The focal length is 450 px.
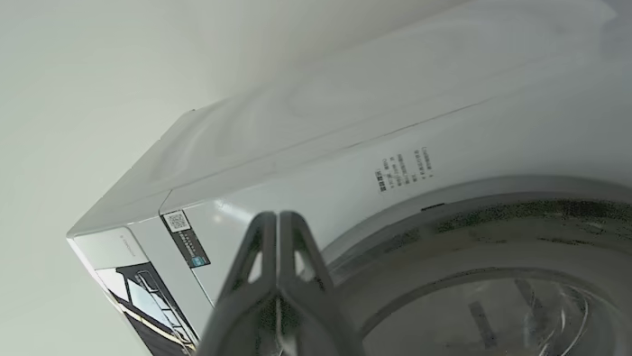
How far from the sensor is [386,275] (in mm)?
388

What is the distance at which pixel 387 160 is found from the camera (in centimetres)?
38.3

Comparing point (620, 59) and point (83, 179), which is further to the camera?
point (83, 179)

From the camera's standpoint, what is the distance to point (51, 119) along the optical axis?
101.1 centimetres

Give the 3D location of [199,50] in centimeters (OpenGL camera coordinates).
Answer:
(-25.3, 27.4, -95.5)

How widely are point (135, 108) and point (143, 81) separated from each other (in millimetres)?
68

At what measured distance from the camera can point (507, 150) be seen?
1.245 ft

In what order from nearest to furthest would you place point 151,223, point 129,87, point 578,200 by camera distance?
point 578,200 < point 151,223 < point 129,87

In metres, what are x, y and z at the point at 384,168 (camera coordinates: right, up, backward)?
(0.056, 0.007, -0.386)

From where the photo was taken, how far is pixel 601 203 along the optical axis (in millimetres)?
350

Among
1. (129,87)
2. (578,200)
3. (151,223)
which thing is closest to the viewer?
(578,200)

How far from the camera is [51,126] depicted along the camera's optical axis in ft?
3.339

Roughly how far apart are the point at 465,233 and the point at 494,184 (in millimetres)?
51

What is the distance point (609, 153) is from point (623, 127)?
0.022 m

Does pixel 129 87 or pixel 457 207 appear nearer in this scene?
pixel 457 207

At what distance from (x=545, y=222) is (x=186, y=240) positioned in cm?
31.1

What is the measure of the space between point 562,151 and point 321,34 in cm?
64.3

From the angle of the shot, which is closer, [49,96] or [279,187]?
[279,187]

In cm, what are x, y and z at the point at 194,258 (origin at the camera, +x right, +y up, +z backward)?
(-12.2, -7.9, -43.0)

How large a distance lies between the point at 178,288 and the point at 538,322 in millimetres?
399

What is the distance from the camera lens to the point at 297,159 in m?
0.410

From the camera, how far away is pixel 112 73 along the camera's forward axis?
97.2 centimetres

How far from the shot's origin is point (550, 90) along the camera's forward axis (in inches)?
14.26
